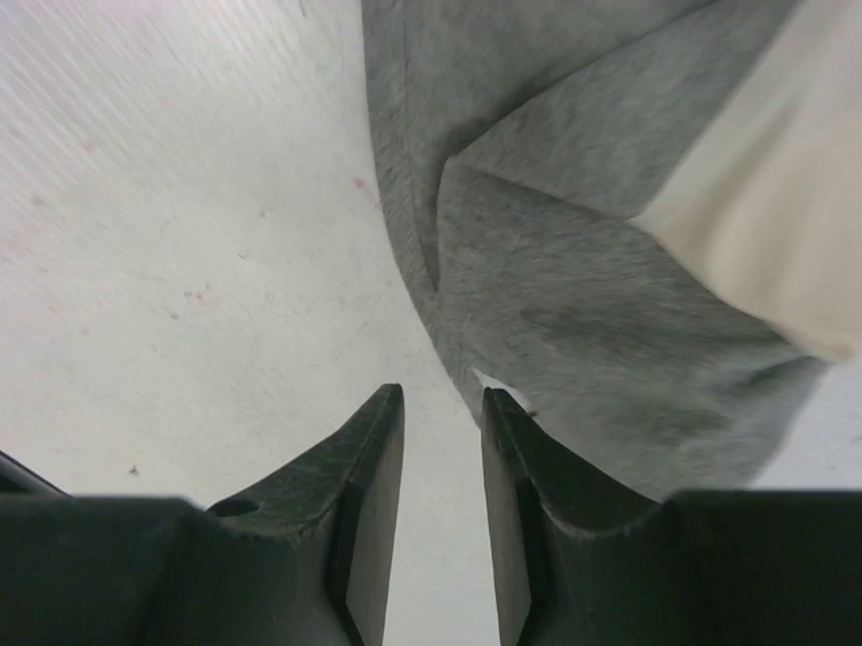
How far does the grey fabric at [546, 101] lie from the point of view of this shot?
15.0 centimetres
Compute the lateral displacement of the grey fabric at [546, 101] from the center of the fingertips.
right by 2.7 centimetres
